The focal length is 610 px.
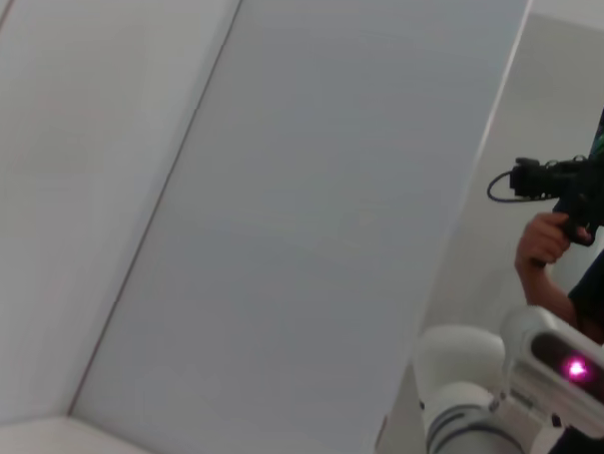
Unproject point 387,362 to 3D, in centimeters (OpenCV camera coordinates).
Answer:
(10.7, 17.1, 77.7)

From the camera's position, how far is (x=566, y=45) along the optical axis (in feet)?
5.955

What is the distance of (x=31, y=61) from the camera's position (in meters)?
0.526

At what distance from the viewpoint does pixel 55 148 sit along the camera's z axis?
0.596 meters

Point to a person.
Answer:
[548,251]

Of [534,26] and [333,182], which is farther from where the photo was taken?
[534,26]

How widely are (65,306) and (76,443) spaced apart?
0.160 m

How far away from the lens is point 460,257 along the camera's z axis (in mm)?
1740

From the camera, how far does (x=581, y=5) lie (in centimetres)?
182.6

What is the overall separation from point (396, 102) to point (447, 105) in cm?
6.7

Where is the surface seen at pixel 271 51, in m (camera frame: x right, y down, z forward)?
(-0.042, -0.248, 0.862)

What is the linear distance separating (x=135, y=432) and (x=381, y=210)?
43.1 cm

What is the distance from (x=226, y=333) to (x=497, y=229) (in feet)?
3.778

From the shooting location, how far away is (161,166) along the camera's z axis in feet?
2.692

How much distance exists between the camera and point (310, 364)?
2.574 ft

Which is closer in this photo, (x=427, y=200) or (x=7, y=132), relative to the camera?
(x=7, y=132)

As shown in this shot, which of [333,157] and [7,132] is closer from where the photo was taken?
[7,132]

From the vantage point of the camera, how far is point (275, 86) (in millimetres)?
852
